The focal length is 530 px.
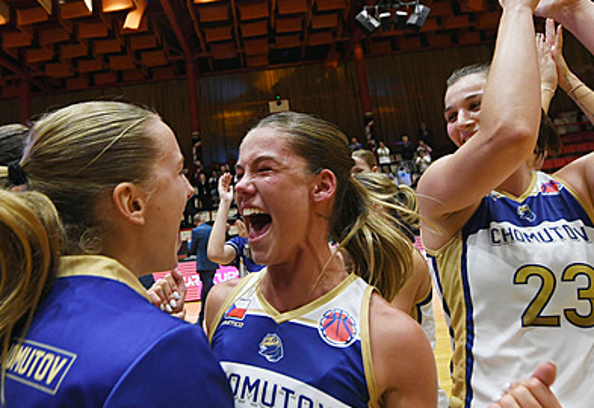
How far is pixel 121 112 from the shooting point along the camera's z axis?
101 centimetres

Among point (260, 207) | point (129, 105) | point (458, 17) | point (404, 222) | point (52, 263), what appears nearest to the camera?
point (52, 263)

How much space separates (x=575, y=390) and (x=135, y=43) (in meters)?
13.7

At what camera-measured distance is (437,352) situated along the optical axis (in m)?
5.18

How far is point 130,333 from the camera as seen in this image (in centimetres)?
69

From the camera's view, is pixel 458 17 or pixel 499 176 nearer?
pixel 499 176

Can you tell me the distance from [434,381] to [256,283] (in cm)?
53

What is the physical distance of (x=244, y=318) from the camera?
132 centimetres

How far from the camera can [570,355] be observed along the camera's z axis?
130 centimetres

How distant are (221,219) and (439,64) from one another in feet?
50.7

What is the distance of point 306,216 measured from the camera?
1382 mm

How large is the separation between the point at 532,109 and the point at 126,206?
83cm

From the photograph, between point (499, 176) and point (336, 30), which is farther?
point (336, 30)

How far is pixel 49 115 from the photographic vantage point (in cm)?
104

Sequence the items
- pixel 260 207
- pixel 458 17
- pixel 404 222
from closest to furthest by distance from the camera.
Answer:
1. pixel 260 207
2. pixel 404 222
3. pixel 458 17

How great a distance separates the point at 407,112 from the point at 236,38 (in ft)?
20.0

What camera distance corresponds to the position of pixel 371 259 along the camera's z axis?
149 cm

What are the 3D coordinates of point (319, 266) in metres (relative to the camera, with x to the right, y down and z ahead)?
(0.06, 0.16, 1.38)

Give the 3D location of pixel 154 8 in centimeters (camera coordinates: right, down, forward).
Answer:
(-332, -462, 1288)

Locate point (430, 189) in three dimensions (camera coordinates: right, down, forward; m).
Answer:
(0.34, -0.04, 1.34)

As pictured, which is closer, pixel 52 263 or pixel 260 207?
pixel 52 263

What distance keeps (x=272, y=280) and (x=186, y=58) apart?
14.9 m

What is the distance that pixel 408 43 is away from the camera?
1654 cm
